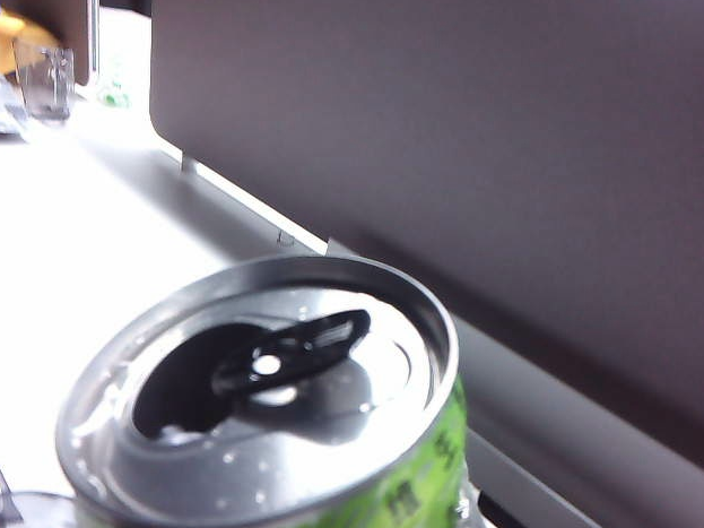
Measured from the camera, pixel <602, 192> is 348 mm away.
From the lens, pixel <544, 365> is about 382 mm away.
Comparing how far pixel <67, 91> and pixel <538, 150> are from the camera, the farther is pixel <67, 91>.
Relative to the camera, pixel <487, 417> sits at a depth of 397 mm.
Relative to the camera, pixel <213, 45> sits at a depth of 617 mm.
The camera's distance to pixel <326, 49> comes out to 497 mm.
Straight-line distance, pixel <213, 45> to pixel <67, 91>: 324 mm.
